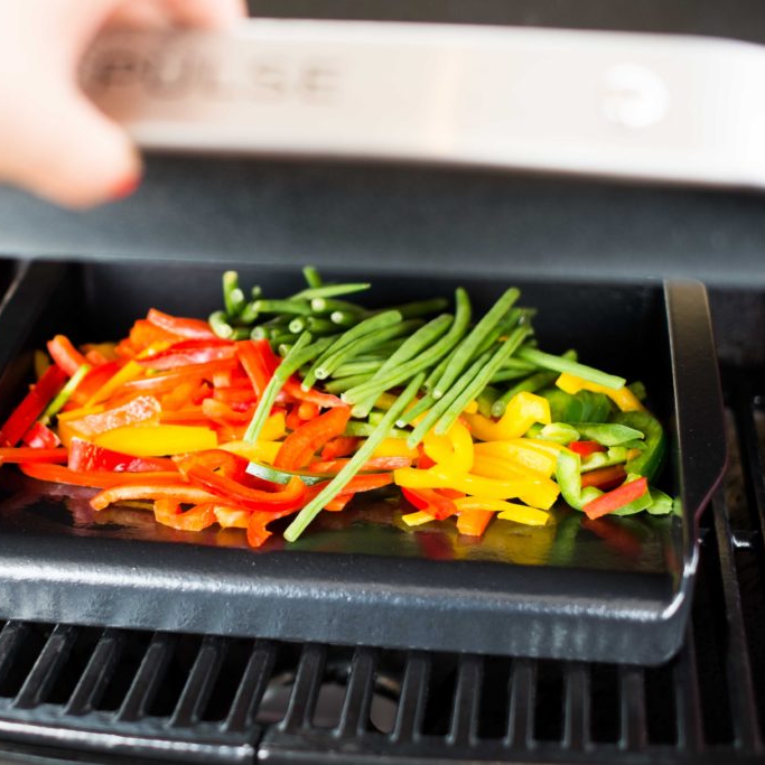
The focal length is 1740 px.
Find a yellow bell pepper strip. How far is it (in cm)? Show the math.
Position in the image: (479, 485)
Edges: (394, 474), (556, 495)
Apparent span = √((556 - 394)² + (495 - 474)²) = 163 px
Actual span ≈ 6.8 cm
Depth = focal length × actual span / apparent span = 1740 × 6.8 / 163 = 72.6 cm
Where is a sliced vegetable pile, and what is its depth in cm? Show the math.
Position in the image: (338, 416)
Edges: (17, 407), (660, 425)
Apparent span = √((660 - 17)² + (425 - 407)²) = 643 px
Actual span ≈ 28.2 cm
Depth = focal length × actual span / apparent span = 1740 × 28.2 / 643 = 76.3 cm
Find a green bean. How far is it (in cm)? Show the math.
Position in the image: (339, 478)
Edges: (287, 540), (393, 417)
Apparent span = √((393 - 287)² + (540 - 417)²) = 162 px
Actual span ≈ 6.7 cm
Depth = focal length × actual span / apparent span = 1740 × 6.7 / 162 = 72.0 cm
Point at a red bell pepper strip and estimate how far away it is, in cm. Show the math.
Position in the image: (95, 476)
Edges: (19, 468), (186, 481)
Apparent span = √((186 - 19)² + (481 - 468)²) = 168 px
Actual span ≈ 7.2 cm
Depth = focal length × actual span / apparent span = 1740 × 7.2 / 168 = 74.6 cm
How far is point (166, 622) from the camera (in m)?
0.694
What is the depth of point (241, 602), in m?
0.683
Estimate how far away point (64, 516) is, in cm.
72.5
